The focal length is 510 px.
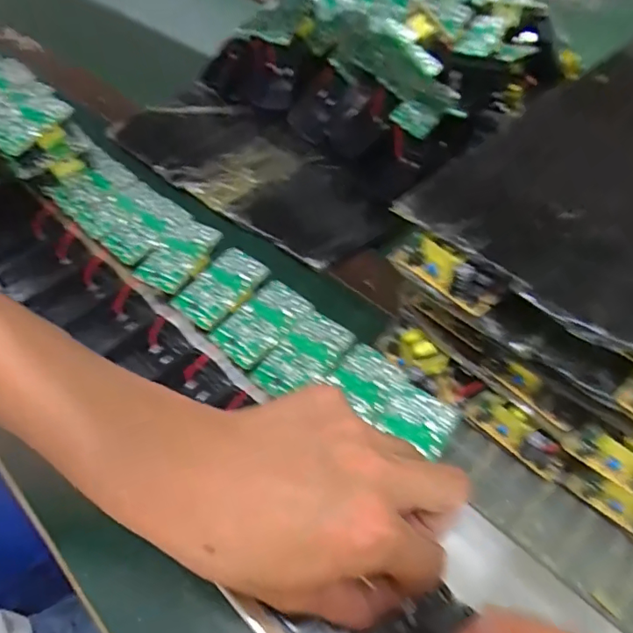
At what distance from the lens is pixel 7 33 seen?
0.717 metres

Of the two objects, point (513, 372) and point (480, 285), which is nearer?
point (480, 285)

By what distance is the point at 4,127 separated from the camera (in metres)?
0.395

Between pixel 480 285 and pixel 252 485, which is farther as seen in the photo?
pixel 480 285

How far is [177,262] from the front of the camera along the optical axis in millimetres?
371

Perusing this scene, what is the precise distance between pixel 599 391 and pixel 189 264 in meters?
0.273

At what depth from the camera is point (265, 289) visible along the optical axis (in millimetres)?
349

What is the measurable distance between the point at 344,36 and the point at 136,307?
1.144 feet

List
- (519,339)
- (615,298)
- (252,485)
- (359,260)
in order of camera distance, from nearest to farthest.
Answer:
(252,485) < (615,298) < (519,339) < (359,260)

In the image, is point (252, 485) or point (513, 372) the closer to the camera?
point (252, 485)

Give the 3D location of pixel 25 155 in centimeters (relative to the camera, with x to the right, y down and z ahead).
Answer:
(-22.6, -12.5, 39.6)

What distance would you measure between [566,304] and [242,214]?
12.74 inches

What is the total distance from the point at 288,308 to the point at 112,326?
0.436 ft

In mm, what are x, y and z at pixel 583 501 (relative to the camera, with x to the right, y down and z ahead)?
(164, 113, 313)

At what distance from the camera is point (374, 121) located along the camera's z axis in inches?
20.11

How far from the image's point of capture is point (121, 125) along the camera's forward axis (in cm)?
60.4

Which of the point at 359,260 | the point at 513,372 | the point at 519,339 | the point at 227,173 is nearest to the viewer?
the point at 519,339

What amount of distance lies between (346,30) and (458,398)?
38.1 cm

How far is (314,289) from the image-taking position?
456 mm

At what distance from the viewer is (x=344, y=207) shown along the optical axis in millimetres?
498

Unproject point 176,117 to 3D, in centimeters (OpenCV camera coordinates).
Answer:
(-16.6, -23.5, 60.3)

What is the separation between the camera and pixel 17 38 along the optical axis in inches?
27.81

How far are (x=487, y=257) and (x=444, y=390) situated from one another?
10.9 centimetres
